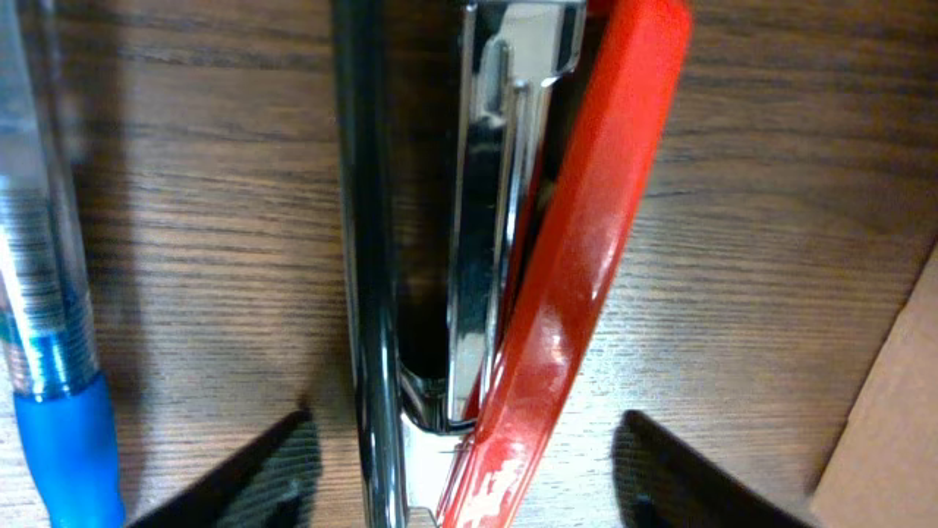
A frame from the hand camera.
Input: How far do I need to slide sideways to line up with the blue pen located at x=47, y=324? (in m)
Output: left: 0.061
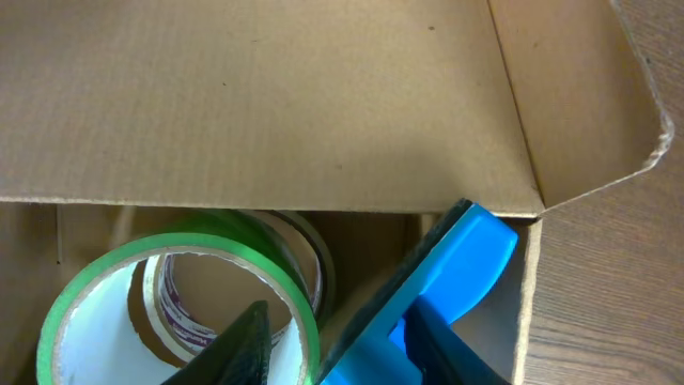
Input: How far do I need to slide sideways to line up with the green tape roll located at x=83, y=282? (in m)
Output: left: 0.080
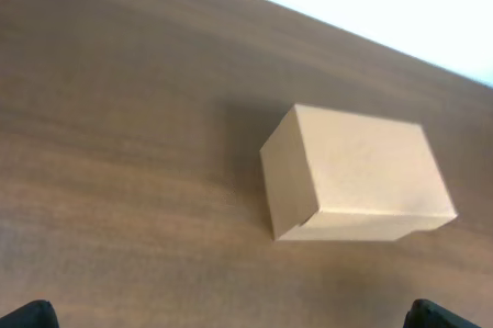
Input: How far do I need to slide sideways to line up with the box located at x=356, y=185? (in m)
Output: right: 0.131
